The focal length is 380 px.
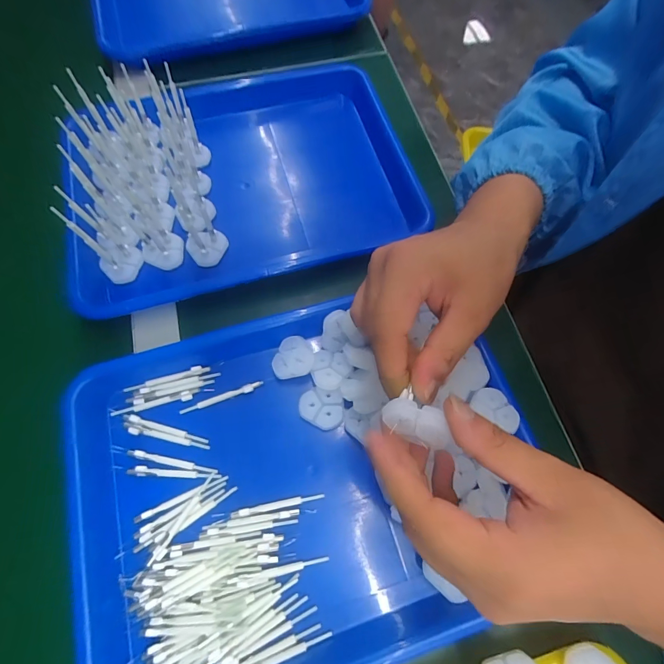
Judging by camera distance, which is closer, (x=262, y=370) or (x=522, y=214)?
(x=522, y=214)

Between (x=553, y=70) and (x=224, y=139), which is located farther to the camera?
(x=224, y=139)

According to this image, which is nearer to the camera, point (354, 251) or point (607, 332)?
point (607, 332)

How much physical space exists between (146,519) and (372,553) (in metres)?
0.17

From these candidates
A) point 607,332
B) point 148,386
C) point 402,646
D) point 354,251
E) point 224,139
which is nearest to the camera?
point 402,646

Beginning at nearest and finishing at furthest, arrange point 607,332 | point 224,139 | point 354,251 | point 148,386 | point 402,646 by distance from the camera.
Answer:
point 402,646 → point 607,332 → point 148,386 → point 354,251 → point 224,139

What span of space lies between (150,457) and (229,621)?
0.13 m

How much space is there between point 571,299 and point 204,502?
0.32m

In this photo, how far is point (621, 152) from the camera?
0.25m

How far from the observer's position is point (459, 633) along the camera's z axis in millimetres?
239

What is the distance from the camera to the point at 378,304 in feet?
0.71

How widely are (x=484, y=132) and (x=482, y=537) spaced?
2.472 feet

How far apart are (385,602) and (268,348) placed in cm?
20.8

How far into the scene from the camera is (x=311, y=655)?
0.810ft

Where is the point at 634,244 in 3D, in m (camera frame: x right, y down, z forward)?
(0.198, -0.057, 0.248)

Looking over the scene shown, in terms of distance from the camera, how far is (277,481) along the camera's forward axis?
289mm

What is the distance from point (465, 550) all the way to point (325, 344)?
0.19 metres

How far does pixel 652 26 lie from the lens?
0.24 metres

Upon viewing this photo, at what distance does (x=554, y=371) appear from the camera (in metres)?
0.32

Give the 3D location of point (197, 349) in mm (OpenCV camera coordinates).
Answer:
(-111, 15, 313)

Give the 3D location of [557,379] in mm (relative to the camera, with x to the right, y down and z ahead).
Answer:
(191, 40, 320)

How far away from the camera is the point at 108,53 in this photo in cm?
42.6

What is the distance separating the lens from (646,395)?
0.25 meters
